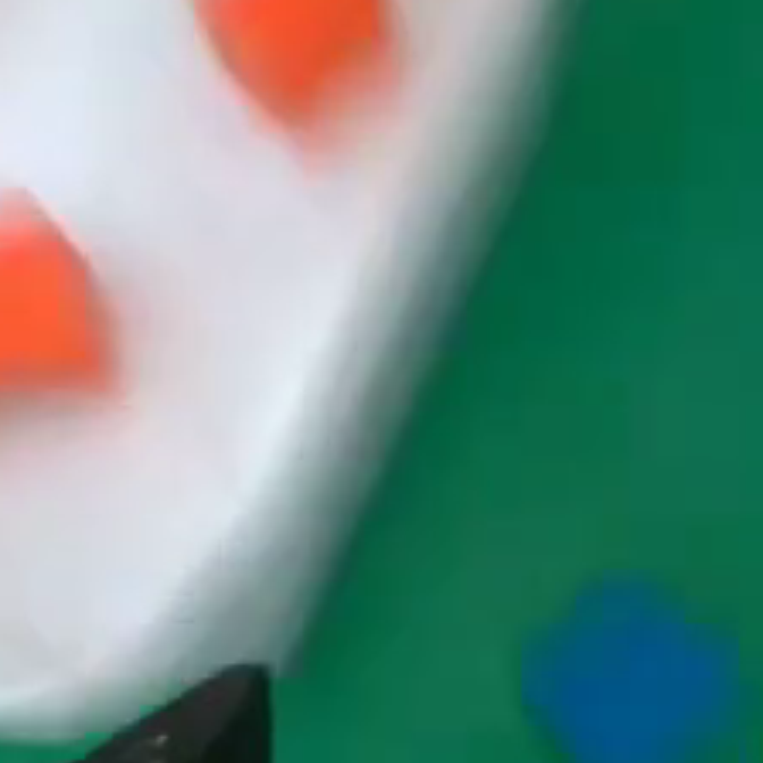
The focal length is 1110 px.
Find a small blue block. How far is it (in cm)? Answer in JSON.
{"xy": [628, 679], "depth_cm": 22.0}
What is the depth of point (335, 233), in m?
0.248
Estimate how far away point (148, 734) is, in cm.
8.8
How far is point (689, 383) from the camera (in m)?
0.235
